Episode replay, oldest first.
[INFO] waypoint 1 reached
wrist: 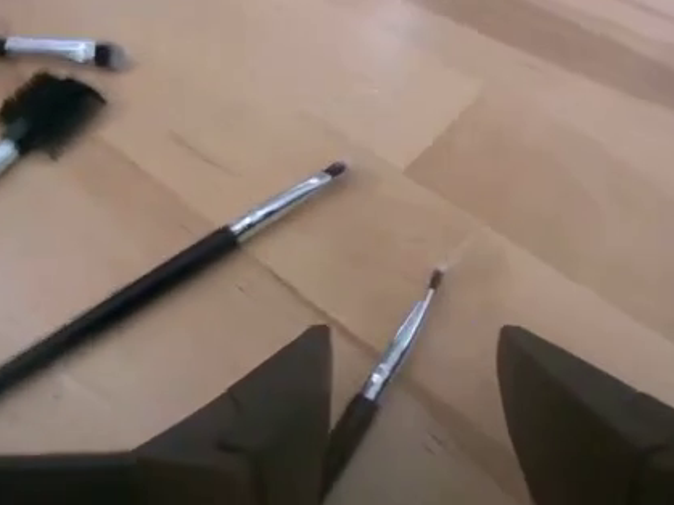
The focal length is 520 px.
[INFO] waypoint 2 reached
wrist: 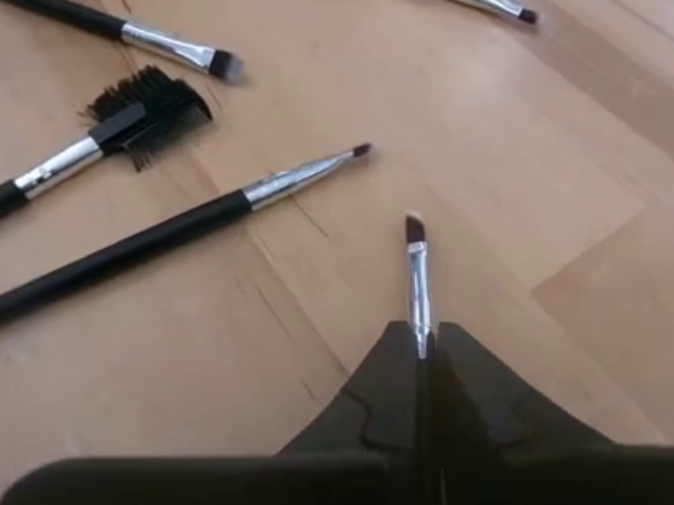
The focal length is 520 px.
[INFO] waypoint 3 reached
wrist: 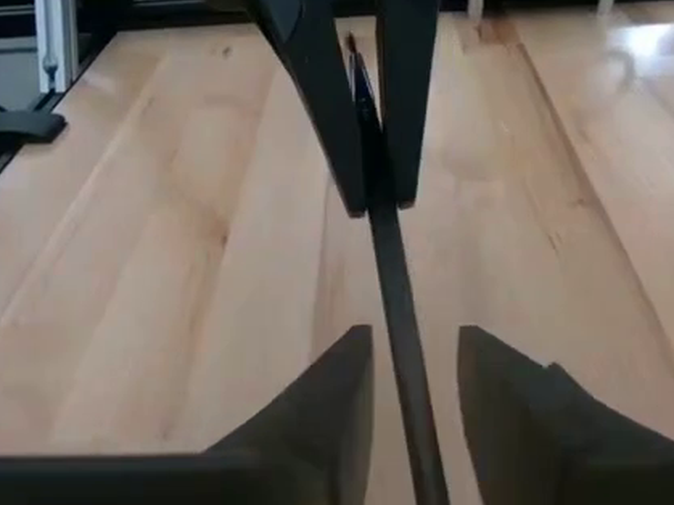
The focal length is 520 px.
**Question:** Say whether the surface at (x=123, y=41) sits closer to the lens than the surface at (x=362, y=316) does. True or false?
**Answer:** false

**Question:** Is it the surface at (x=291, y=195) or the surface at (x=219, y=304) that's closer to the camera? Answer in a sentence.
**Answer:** Looking at the surface at (x=291, y=195) and the surface at (x=219, y=304), what sits nearer the lens is the surface at (x=219, y=304).

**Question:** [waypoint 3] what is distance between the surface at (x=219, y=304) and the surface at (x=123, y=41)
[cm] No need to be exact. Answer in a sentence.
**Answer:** The estimated distance from the surface at (x=123, y=41) to the surface at (x=219, y=304) is 33 cm.

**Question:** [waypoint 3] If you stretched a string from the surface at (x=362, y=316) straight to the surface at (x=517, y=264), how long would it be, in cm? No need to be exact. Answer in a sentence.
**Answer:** The vector from the surface at (x=362, y=316) to the surface at (x=517, y=264) has a length of 7 cm.

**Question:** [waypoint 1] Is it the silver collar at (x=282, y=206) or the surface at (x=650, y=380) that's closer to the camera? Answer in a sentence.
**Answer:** Of the silver collar at (x=282, y=206) and the surface at (x=650, y=380), the camera is closer to the surface at (x=650, y=380).

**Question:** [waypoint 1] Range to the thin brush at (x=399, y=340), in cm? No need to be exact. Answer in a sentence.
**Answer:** The thin brush at (x=399, y=340) appears at a camera distance of 12 cm.

